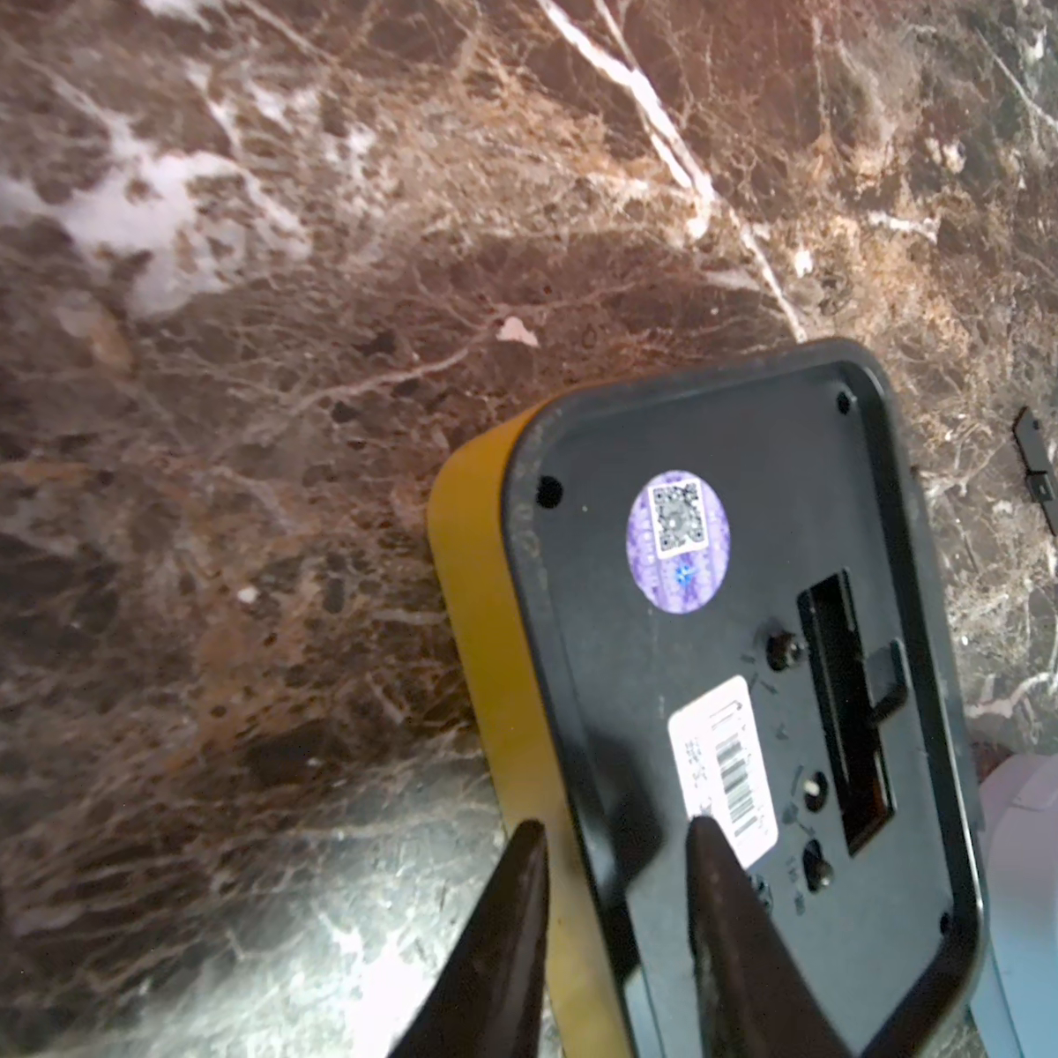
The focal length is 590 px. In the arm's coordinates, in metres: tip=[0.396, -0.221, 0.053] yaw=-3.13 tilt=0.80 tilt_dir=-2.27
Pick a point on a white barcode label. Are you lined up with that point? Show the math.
White barcode label: at (712, 725)
Going straight down, the gripper lands at: (613, 849)
Error right in the image ≈ 0.020 m
Error up in the image ≈ 0.016 m
Image right, in the arm's axes = (cos(yaw), sin(yaw)) = (cos(-3.13), sin(-3.13)) = (-1.000, -0.012)
Image up, in the arm's axes = (-sin(yaw), cos(yaw)) = (0.012, -1.000)
Move = error right × image right + error up × image up = 0.020 × (-1.000, -0.012) + 0.016 × (0.012, -1.000) = (-0.020, -0.016) m
Goal = tip + move = (0.396, -0.221) + (-0.020, -0.016) = (0.376, -0.237) m
Distance to move = √((-0.020)² + (-0.016)²) = 0.026 m
Lined up (within 0.02 m)? 0.026 ≥ 0.02, so no
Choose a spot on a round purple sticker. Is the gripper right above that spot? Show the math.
Round purple sticker: at (677, 519)
Going straight down, the gripper lands at: (613, 849)
Error right in the image ≈ 0.012 m
Error up in the image ≈ 0.050 m
Image right, in the arm's axes = (cos(yaw), sin(yaw)) = (cos(-3.13), sin(-3.13)) = (-1.000, -0.012)
Image up, in the arm's axes = (-sin(yaw), cos(yaw)) = (0.012, -1.000)
Move = error right × image right + error up × image up = 0.012 × (-1.000, -0.012) + 0.050 × (0.012, -1.000) = (-0.011, -0.050) m
Goal = tip + move = (0.396, -0.221) + (-0.011, -0.050) = (0.385, -0.271) m
Distance to move = √((-0.011)² + (-0.050)²) = 0.051 m
Lined up (within 0.02 m)? 0.051 ≥ 0.02, so no
